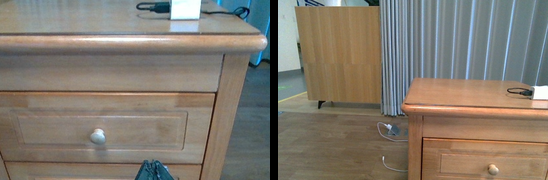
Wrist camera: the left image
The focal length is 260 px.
Side offset from my fingertips to the white charger block at (185, 5)? -> Right: 0.089 metres.
How far does the hand need to go straight ahead to be even with the white charger block at (185, 5)? -> 0.364 metres.
I want to know the distance between the gripper fingertips and the drawer at (99, 128). -> 0.343 metres.
